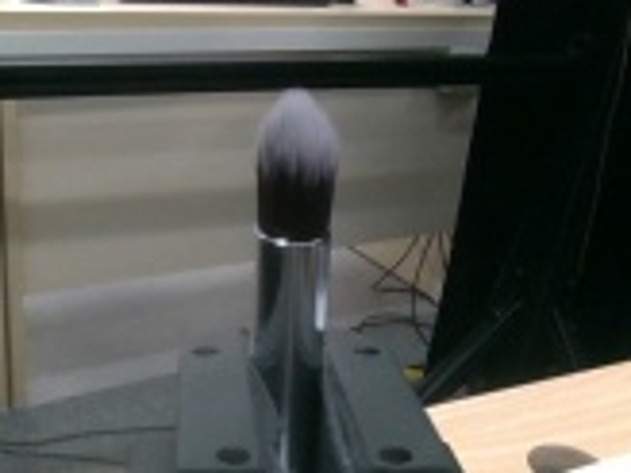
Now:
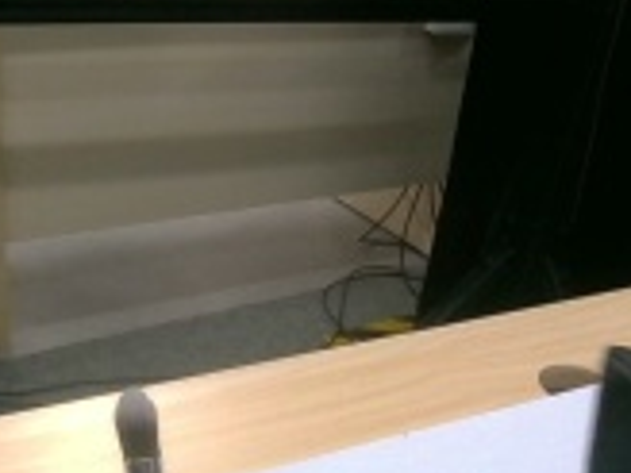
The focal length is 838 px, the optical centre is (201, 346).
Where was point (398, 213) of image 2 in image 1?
[409, 260]
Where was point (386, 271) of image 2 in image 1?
[397, 317]
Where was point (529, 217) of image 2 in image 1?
[536, 270]
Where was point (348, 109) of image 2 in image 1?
[357, 163]
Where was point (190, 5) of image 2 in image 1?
[201, 76]
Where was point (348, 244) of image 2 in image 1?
[360, 291]
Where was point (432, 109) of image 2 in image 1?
[441, 161]
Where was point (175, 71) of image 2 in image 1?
[188, 129]
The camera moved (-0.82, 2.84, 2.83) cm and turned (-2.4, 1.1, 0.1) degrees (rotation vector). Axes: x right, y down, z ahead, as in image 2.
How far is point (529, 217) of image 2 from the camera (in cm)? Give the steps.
Match in image 1: (536, 270)
Lens distortion: small
With the camera's turn undone = (536, 270) rotated by (2.4, -1.1, -0.1) degrees = (519, 235)
Parallax in y = 235 - 217 = 18 px
Pixels from centre = 235 - 346 = -111 px
Depth = (focal length * move down - pixels from centre * move ahead) / parallax = (838 * 2.84 - (-111) * 2.83) / 18 = (2379.92 - (-314.13)) / 18 = 2694.05 / 18 = 149.7 cm
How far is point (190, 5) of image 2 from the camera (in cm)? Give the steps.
Match in image 1: (201, 76)
Lens distortion: small
With the camera's turn undone = (201, 76) rotated by (2.4, -1.1, -0.1) degrees = (184, 37)
Parallax in y = 37 - 5 = 32 px
Pixels from centre = 37 - 346 = -309 px
Depth = (focal length * move down - pixels from centre * move ahead) / parallax = (838 * 2.84 - (-309) * 2.83) / 32 = (2379.92 - (-874.47)) / 32 = 3254.39 / 32 = 101.7 cm
